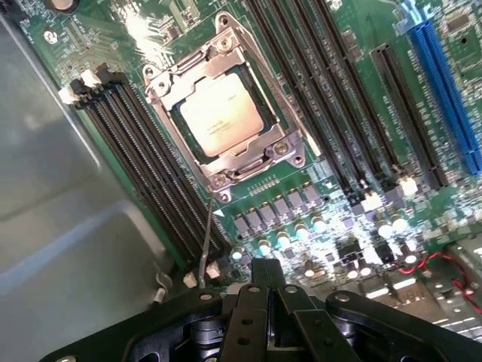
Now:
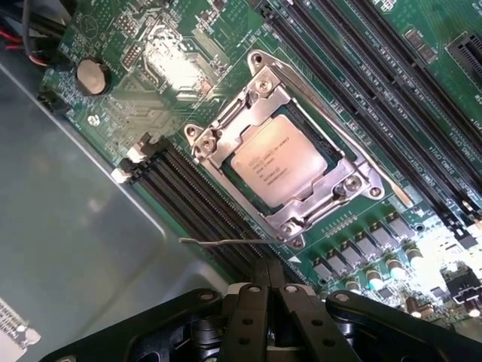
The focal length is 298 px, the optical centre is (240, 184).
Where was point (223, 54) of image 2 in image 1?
[195, 8]
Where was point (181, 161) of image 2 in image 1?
[133, 98]
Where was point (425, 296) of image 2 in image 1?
[320, 260]
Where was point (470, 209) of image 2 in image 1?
[365, 187]
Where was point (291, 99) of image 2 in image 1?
[245, 62]
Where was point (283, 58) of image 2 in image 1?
[246, 25]
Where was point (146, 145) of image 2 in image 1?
[103, 72]
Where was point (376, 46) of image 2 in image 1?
[321, 36]
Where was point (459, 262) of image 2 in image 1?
[350, 233]
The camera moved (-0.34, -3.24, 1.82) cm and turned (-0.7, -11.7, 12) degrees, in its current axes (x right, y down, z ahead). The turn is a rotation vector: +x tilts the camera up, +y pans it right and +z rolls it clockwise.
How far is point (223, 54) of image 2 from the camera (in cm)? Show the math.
Same point in image 1: (195, 8)
Lens distortion: small
Corrected for the turn = (195, 8) rotated by (0.7, 11.7, -12) degrees = (220, 14)
Shift in y = 14 - 54 = -40 px
Pixels from centre = 14 - 184 = -170 px
Depth = (focal length * move down - pixels from centre * move ahead) / shift = (298 * (-3.24) - (-170) * 1.82) / (-40) = (-965.52 - (-309.4)) / (-40) = -656.12 / (-40) = 16.4 cm
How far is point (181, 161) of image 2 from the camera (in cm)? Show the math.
Same point in image 1: (133, 98)
Lens distortion: small
Corrected for the turn = (133, 98) rotated by (0.7, 11.7, -12) degrees = (182, 116)
Shift in y = 116 - 161 = -45 px
Pixels from centre = 116 - 184 = -68 px
Depth = (focal length * move down - pixels from centre * move ahead) / shift = (298 * (-3.24) - (-68) * 1.82) / (-45) = (-965.52 - (-123.76)) / (-45) = -841.76 / (-45) = 18.7 cm
